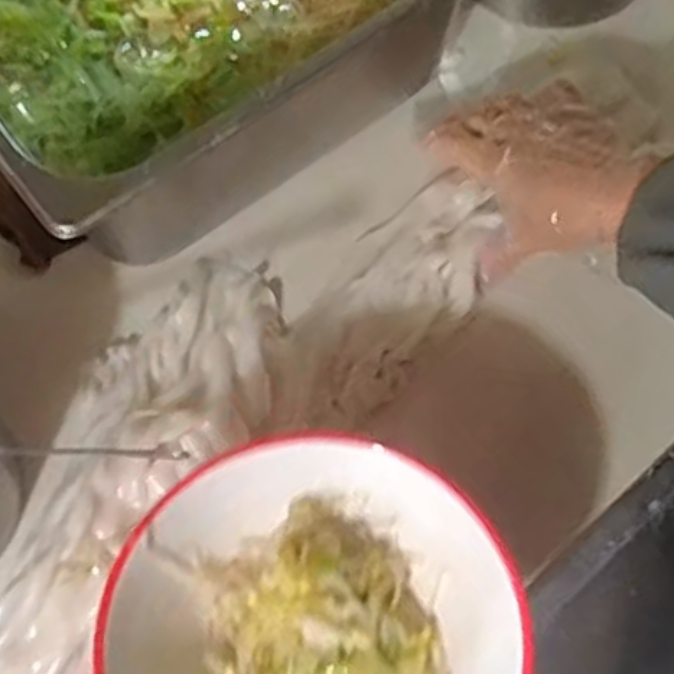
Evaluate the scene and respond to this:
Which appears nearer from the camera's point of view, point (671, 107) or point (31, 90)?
point (31, 90)

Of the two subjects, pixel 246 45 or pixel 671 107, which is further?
pixel 671 107

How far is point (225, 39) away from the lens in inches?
23.45

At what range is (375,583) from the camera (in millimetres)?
490

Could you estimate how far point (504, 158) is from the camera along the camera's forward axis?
1.895 ft

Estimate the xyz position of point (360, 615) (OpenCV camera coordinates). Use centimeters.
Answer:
(1.2, 13.8, 46.7)

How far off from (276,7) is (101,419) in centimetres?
27.3

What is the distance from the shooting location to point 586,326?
2.008ft

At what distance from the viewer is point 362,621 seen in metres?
0.467

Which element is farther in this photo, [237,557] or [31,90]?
[31,90]

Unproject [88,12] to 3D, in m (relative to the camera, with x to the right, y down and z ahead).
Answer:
(-0.150, -0.195, 0.594)

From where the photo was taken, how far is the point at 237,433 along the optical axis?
56.9 cm

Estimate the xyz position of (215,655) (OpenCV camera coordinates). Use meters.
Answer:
(-0.061, 0.161, 0.476)

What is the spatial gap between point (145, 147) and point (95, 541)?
234 mm

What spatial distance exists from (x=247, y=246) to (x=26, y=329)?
0.155m

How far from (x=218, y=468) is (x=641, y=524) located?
265 millimetres

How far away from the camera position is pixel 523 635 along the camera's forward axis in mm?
445

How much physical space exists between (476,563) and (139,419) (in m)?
0.222

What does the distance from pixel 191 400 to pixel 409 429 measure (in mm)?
136

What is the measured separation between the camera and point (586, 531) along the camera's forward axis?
0.577 m

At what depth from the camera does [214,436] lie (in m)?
0.567

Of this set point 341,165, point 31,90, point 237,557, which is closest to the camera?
point 237,557

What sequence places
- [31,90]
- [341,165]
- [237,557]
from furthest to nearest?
[341,165] > [31,90] > [237,557]
